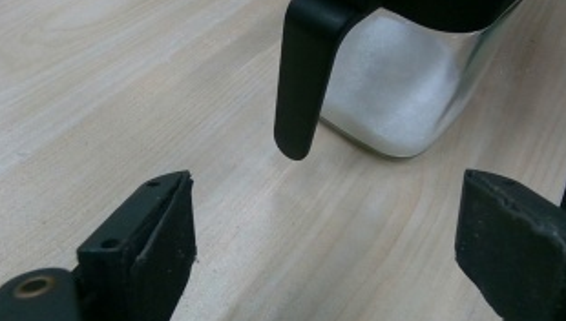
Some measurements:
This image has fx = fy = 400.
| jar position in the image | (406,64) |
